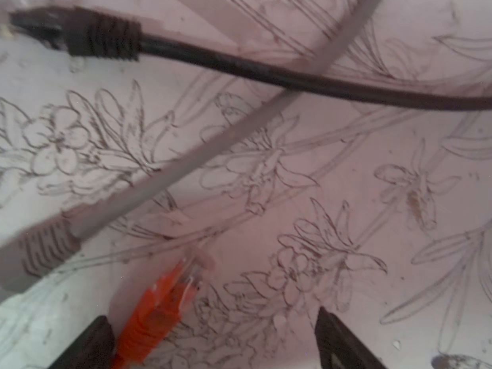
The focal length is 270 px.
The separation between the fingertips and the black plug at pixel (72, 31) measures 10.3 cm.
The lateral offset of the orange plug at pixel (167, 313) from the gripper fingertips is 1.6 cm to the left.
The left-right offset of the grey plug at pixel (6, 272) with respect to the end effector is 6.9 cm to the left.
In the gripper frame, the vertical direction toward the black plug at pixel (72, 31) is up.
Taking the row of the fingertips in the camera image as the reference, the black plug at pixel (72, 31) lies above it.
